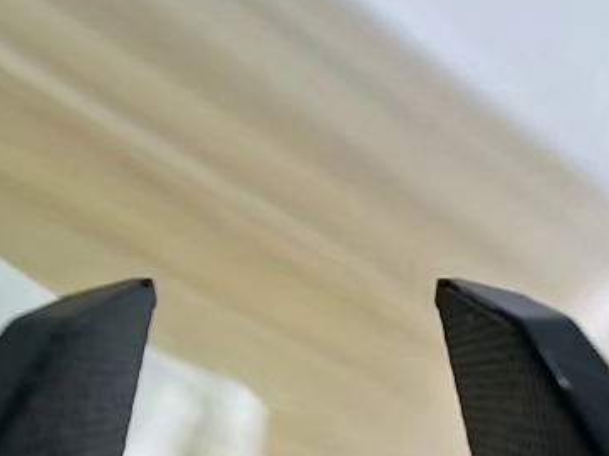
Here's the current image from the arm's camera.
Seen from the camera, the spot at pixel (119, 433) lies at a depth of 3 inches.
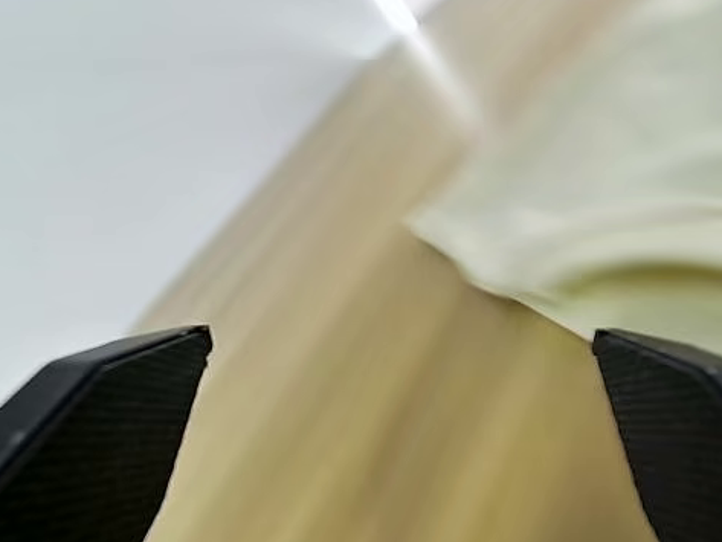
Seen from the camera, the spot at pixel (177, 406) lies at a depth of 3 inches.
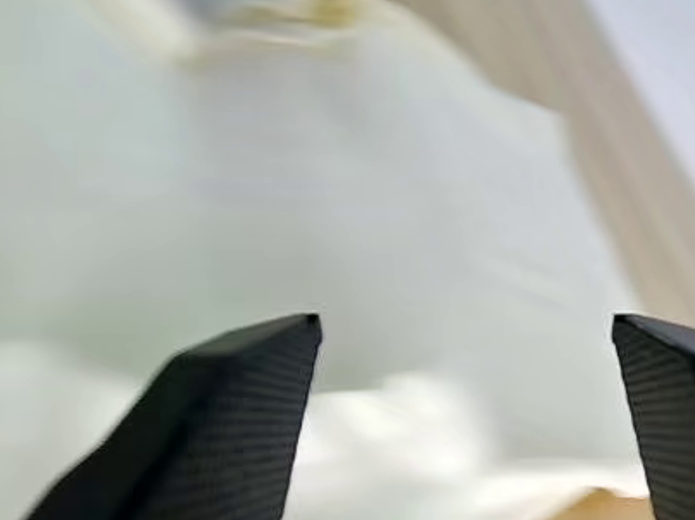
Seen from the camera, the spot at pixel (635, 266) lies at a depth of 17 inches.
